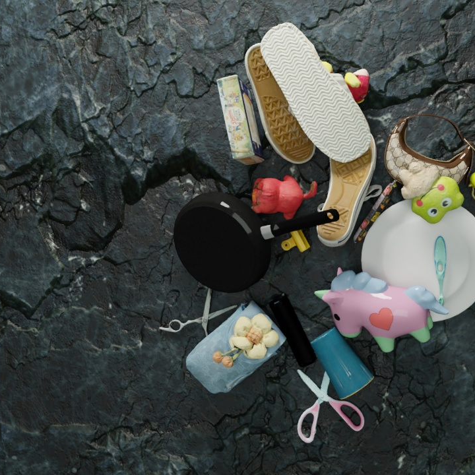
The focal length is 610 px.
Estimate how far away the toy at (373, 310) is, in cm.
112.4
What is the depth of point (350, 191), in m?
1.093
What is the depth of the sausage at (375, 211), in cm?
114.2
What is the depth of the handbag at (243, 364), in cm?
117.1
